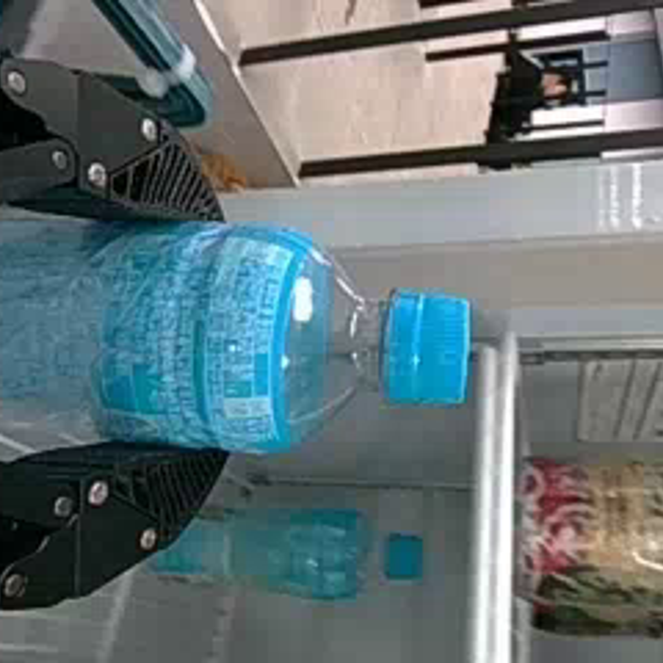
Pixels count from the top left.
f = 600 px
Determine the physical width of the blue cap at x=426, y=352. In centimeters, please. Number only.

2.3

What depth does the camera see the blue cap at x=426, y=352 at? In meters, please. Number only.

0.166

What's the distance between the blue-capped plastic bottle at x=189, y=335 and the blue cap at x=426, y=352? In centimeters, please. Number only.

6.2

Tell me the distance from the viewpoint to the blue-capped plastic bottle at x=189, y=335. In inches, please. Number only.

5.7

